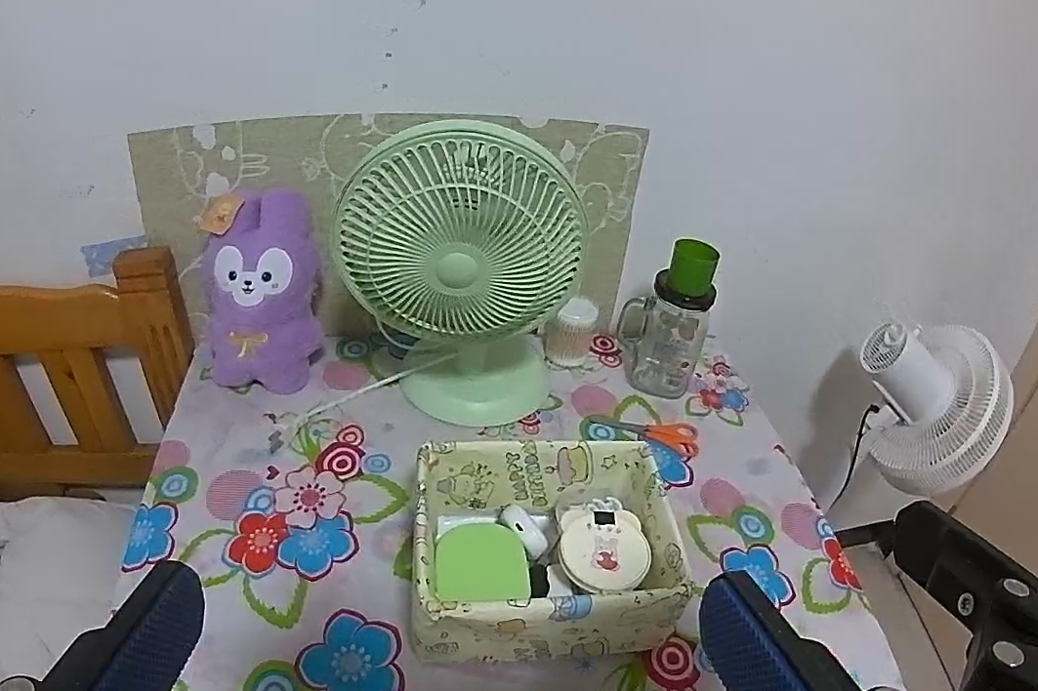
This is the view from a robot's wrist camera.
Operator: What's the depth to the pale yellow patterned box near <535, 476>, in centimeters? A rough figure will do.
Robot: 51 cm
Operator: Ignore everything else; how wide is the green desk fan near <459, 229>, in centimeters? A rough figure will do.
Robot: 21 cm
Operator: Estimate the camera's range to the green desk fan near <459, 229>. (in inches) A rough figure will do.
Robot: 18 in
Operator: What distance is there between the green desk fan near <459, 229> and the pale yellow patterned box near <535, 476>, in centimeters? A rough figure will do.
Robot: 22 cm
